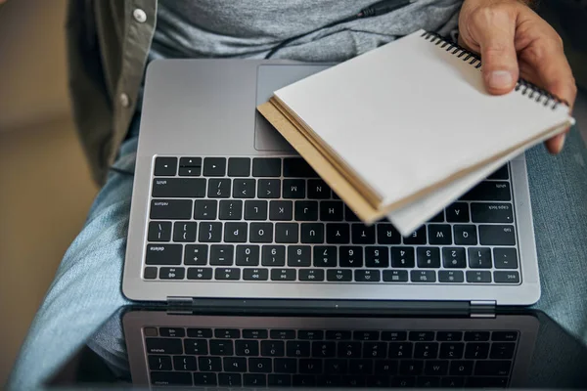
**Question:** Need depth of the spot at pixel 446,70 from the camera.
(A) 1486 mm (B) 677 mm
**Answer:** (B) 677 mm

**Question:** how far the silver laptop at 293,215 from the spiral notebook at 408,127
(A) 22 mm (B) 48 mm (C) 106 mm
**Answer:** (C) 106 mm

**Question:** Distance from the laptop keyboard at 313,230 to the keyboard key at 179,188?
(A) 446 mm (B) 51 mm (C) 217 mm (D) 105 mm
**Answer:** (D) 105 mm

**Question:** What is the distance between the camera and the notebook spiral wire?
(A) 675 mm (B) 1200 mm (C) 3788 mm (D) 2132 mm
**Answer:** (A) 675 mm

**Question:** Estimate depth: the spiral notebook at 408,127.
(A) 639 mm (B) 292 mm
**Answer:** (A) 639 mm

**Question:** does the camera sit more than 1000 mm from the keyboard key at 179,188
(A) Yes (B) No
**Answer:** (B) No

**Question:** What's the distance from my viewpoint to the laptop keyboard at 313,230?
(A) 1298 mm (B) 669 mm (C) 345 mm (D) 178 mm
**Answer:** (B) 669 mm

**Question:** So is the silver laptop at 293,215 further from the camera than 400 mm, would you say?
(A) No (B) Yes
**Answer:** (B) Yes

